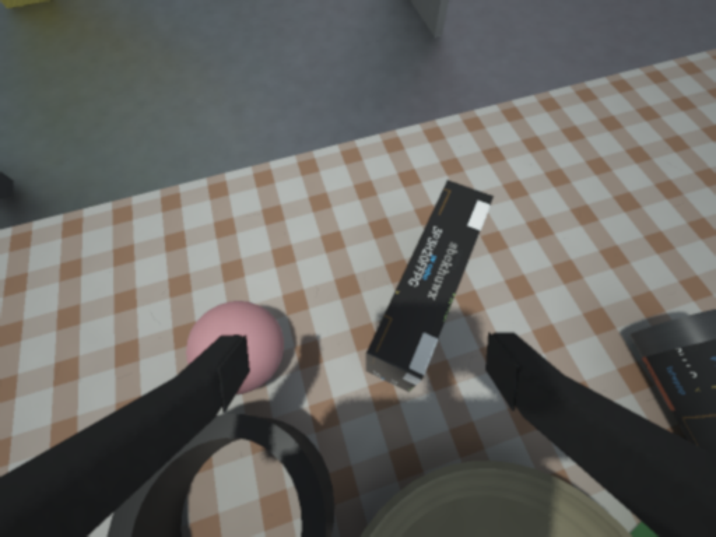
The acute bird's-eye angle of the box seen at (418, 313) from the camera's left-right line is 64 deg.
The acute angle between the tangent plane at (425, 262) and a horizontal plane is 0 deg.
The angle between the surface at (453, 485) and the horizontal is 38 deg.
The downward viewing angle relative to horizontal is 65 deg.
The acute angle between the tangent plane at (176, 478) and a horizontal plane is 90 deg.
